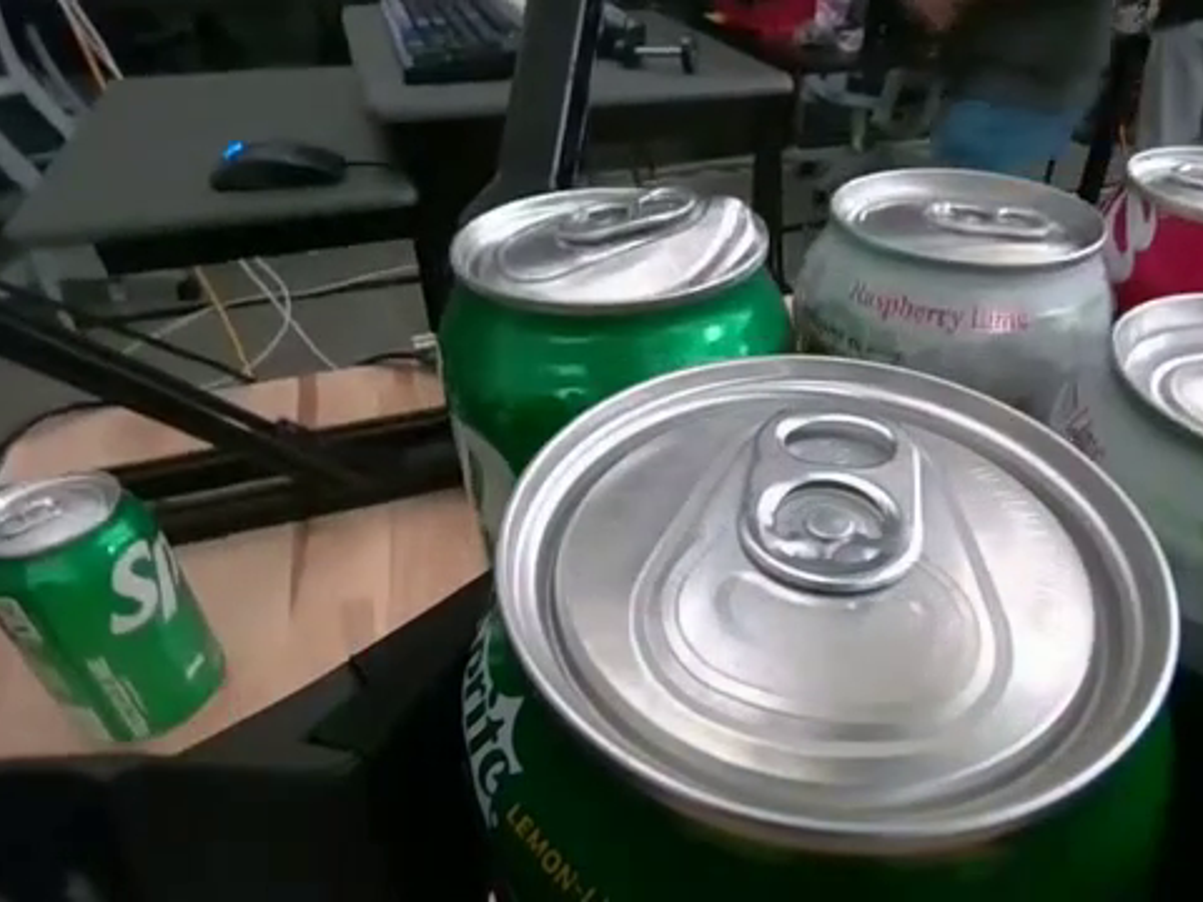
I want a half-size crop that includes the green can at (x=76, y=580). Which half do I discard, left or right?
right
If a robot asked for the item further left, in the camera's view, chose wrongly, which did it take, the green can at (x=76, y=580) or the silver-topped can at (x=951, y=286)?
the silver-topped can
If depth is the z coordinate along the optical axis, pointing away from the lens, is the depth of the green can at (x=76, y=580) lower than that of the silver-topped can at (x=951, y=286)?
no
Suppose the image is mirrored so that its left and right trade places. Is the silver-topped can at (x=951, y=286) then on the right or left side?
left
